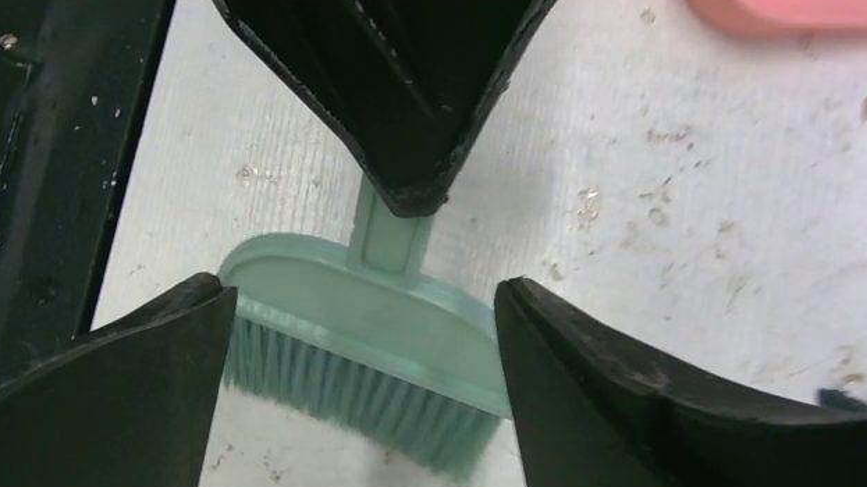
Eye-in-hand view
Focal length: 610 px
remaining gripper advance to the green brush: 1.6 cm
